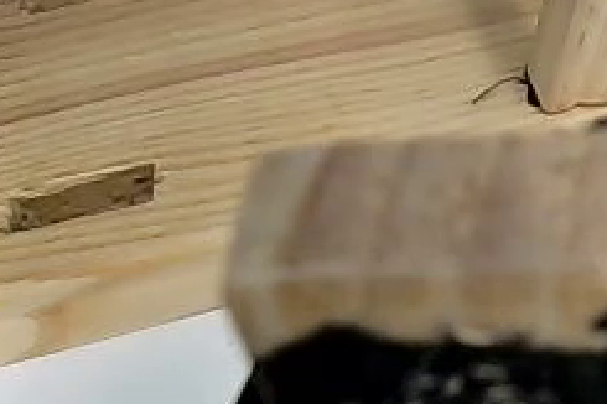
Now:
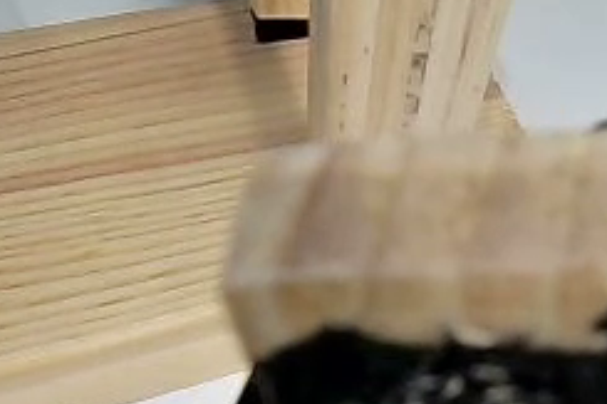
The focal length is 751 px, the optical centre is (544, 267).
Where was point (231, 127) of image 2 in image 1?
[443, 6]
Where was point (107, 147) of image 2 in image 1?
[331, 26]
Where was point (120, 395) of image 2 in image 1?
hidden
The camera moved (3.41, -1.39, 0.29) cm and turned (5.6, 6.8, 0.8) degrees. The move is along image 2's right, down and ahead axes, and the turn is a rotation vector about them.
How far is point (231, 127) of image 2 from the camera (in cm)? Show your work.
In image 1: (443, 6)
Lens distortion: small
With the camera's turn undone = (443, 6) rotated by (-5.6, -6.8, -0.8) degrees = (351, 83)
Shift in x = 351 - 231 = 120 px
Pixels from centre = 351 - 544 = -193 px
Depth = (focal length × move right - pixels from centre × move ahead) / shift = (751 × 3.41 - (-193) × 0.29) / 120 = (2560.91 - (-55.97)) / 120 = 2616.88 / 120 = 21.8 cm
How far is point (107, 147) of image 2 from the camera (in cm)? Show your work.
In image 1: (331, 26)
Lens distortion: small
With the camera's turn undone = (331, 26) rotated by (-5.6, -6.8, -0.8) degrees = (235, 100)
Shift in x = 235 - 107 = 128 px
Pixels from centre = 235 - 544 = -309 px
Depth = (focal length × move right - pixels from centre × move ahead) / shift = (751 × 3.41 - (-309) × 0.29) / 128 = (2560.91 - (-89.61)) / 128 = 2650.52 / 128 = 20.7 cm
